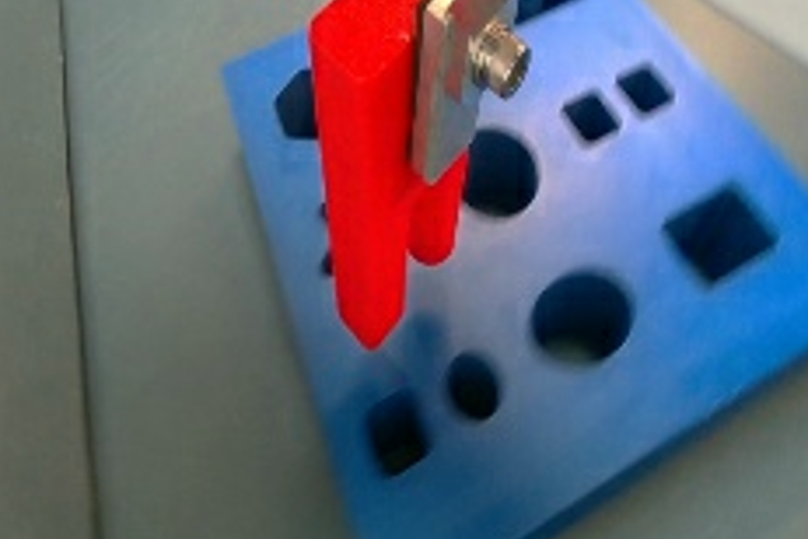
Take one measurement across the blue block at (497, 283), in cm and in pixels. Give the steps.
Real size ≈ 22.7 cm
Opposite edges: (302, 351), (794, 180)
Size in the image = √((794 − 302)² + (351 − 180)²) = 521 px
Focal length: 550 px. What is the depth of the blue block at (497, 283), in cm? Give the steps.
Distance from the camera = focal length × real size ÷ size in the image = 550 × 22.7 ÷ 521 = 24.0 cm
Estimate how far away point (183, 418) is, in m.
0.271
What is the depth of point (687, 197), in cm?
24.6
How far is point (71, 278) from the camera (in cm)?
30.3
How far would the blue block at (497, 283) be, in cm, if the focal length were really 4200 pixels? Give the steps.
Distance from the camera = focal length × real size ÷ size in the image = 4200 × 22.7 ÷ 521 = 183.0 cm
